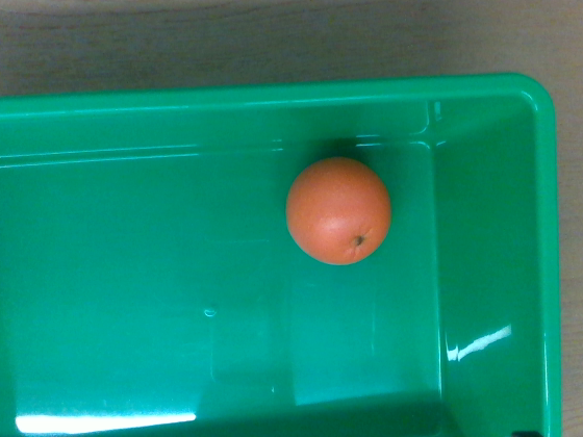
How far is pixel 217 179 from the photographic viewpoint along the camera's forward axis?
45.9 cm

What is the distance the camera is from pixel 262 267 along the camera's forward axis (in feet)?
1.532

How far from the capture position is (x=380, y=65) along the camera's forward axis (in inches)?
18.31

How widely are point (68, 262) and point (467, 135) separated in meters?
0.289

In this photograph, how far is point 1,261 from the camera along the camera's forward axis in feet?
1.475

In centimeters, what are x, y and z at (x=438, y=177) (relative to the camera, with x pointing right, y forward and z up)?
(10.8, 46.5, 3.0)

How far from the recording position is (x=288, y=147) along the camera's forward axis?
0.460 m

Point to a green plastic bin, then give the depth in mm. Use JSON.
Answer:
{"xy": [498, 223], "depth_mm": 392}

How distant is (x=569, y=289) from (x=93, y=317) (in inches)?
14.21

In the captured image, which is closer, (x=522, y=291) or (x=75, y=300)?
(x=522, y=291)

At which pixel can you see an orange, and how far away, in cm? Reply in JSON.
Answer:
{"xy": [338, 210], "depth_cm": 40.0}

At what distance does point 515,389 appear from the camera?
0.391m

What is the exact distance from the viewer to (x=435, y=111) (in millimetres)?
386

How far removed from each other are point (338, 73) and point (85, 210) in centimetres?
20.6

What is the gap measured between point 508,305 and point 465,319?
6.0 centimetres

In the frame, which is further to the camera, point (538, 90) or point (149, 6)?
point (149, 6)

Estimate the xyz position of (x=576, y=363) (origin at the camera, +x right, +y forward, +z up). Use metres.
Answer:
(0.225, 0.504, -0.115)

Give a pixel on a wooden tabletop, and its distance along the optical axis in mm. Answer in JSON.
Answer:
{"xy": [274, 20], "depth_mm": 455}

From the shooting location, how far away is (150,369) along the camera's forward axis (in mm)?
467

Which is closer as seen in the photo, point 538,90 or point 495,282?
point 538,90
